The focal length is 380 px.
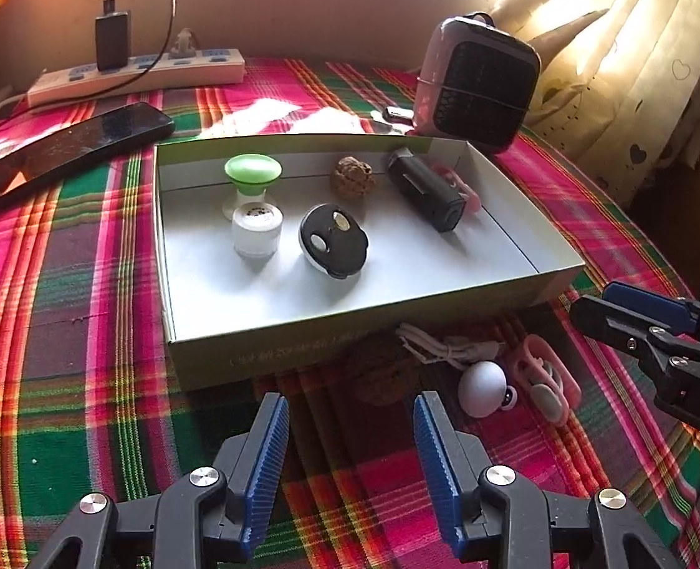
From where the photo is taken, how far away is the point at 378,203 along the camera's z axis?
0.259m

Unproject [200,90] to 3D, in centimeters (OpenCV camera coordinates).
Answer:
(-15.6, -20.6, 34.5)

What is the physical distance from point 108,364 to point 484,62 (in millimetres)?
364

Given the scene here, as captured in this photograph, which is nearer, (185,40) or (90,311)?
(90,311)

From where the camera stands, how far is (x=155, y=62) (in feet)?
1.040

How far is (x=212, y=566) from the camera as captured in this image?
0.055 m

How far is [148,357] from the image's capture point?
0.492 ft

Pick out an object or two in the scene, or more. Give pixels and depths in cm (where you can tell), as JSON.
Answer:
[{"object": "green knob", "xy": [254, 174], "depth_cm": 20.0}, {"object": "white cord", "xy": [437, 349]}, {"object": "brown nut", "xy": [353, 177], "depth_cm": 23.6}, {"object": "pink clip", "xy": [459, 187]}, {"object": "white ball", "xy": [484, 389], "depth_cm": 15.4}, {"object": "white jar", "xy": [258, 227], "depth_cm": 18.8}]

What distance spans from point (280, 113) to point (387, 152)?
126 mm

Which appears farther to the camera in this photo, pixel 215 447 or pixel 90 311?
pixel 90 311

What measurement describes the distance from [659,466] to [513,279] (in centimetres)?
16.4

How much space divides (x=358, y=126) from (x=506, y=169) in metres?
0.157

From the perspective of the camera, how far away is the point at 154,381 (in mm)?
144

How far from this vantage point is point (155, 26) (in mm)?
399

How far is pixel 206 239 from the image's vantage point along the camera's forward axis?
0.201m

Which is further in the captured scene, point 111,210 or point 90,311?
point 111,210

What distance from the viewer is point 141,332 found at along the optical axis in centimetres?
15.7

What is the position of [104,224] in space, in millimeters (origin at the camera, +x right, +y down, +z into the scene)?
(-147, -38, 196)
